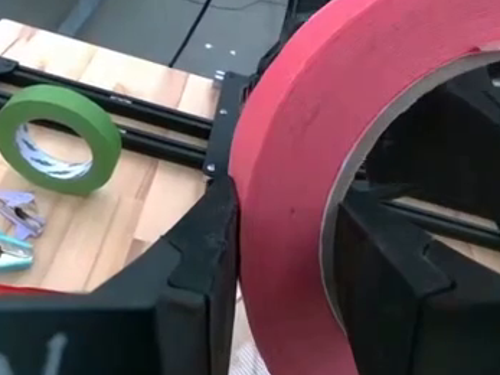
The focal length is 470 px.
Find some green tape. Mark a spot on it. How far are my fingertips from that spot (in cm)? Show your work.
Where the fingertips would meet: at (286, 206), depth ≈ 11.0 cm
Green tape: at (42, 103), depth ≈ 42.2 cm
Ahead = object depth − fingertip depth = 42.2 − 11.0 = 31.2 cm
Right of the fingertips ≈ -19.2 cm
Down from the fingertips ≈ -3.8 cm
Total distance = √(ahead² + right² + down²) = √(31.2² + (-19.2)² + (-3.8)²) = 36.8 cm
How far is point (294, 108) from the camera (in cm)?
8.4
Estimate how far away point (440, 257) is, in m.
0.069
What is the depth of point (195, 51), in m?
2.319
